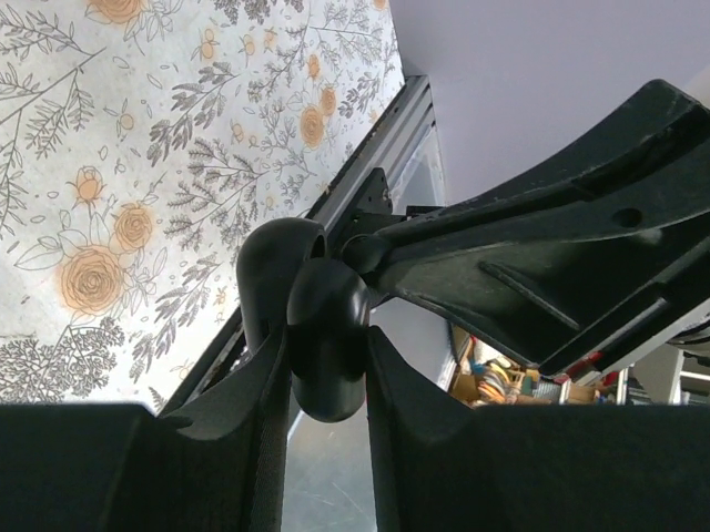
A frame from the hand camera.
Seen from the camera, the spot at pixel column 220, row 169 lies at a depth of 14.1in.
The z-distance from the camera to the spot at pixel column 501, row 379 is 135.8in.
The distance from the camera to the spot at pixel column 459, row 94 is 28.1in.
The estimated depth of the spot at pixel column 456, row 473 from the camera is 1.9in.
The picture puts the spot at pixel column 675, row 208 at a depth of 5.7in.
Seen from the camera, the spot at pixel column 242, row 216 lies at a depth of 15.2in.
